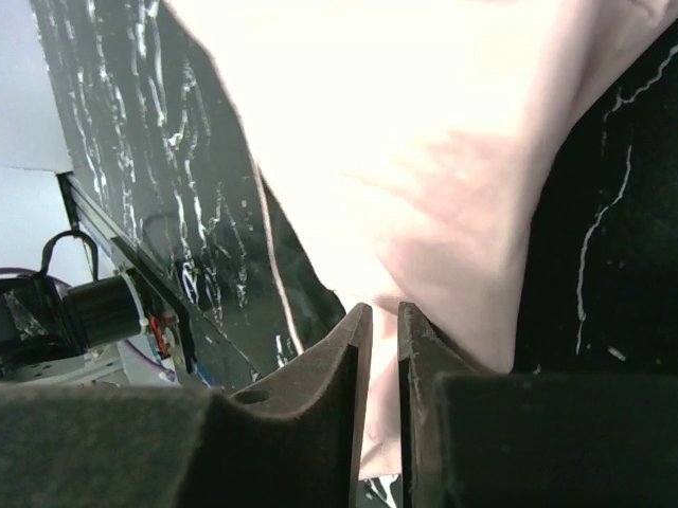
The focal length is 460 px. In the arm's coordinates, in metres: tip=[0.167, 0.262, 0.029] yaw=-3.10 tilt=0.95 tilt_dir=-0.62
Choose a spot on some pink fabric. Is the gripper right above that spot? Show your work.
Pink fabric: pixel (410, 101)
Spot straight below the gripper: (382, 312)
Gap right in the picture ≈ 0.013 m
Gap up in the picture ≈ 0.066 m
Picture right, in the arm's axes = (cos(yaw), sin(yaw)) = (cos(-3.10), sin(-3.10)) = (-0.999, -0.042)
Picture up, in the arm's axes = (-sin(yaw), cos(yaw)) = (0.042, -0.999)
Move = gap right × picture right + gap up × picture up = 0.013 × (-0.999, -0.042) + 0.066 × (0.042, -0.999) = (-0.010, -0.066) m
Goal = tip + move = (0.167, 0.262) + (-0.010, -0.066) = (0.157, 0.196) m
Length of the move = √((-0.010)² + (-0.066)²) = 0.067 m
Lined up (within 0.02 m)? 0.067 ≥ 0.02, so no
